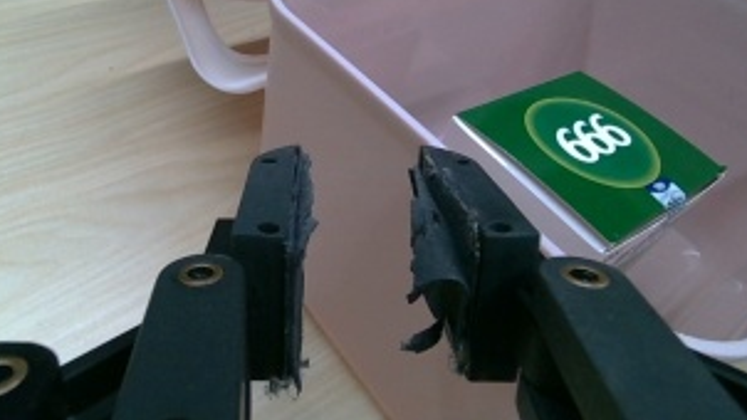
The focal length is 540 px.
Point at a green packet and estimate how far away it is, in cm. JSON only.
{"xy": [622, 169], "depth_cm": 20.3}
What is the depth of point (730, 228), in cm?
26.6
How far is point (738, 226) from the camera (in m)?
0.263
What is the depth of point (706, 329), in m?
0.246
